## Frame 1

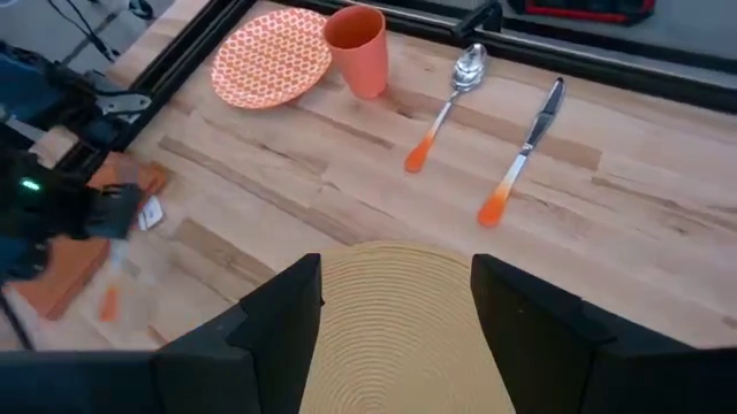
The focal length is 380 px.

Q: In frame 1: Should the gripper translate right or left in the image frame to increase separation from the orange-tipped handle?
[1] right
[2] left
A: 2
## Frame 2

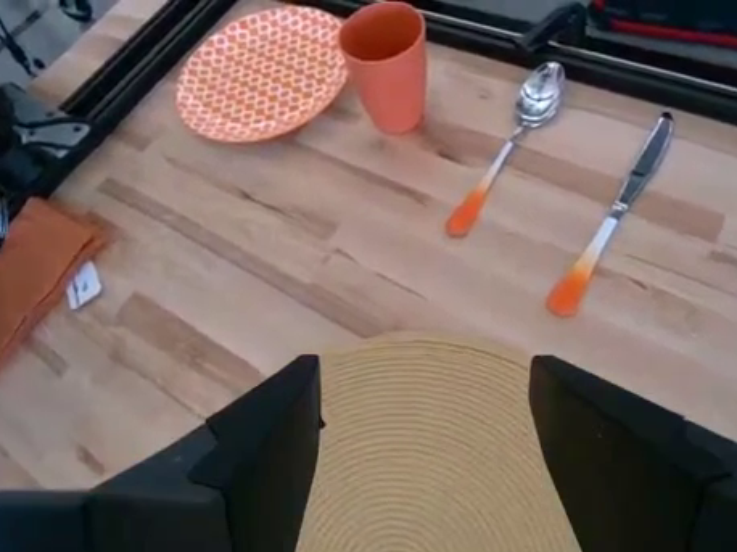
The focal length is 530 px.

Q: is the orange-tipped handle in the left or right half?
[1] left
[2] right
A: 2
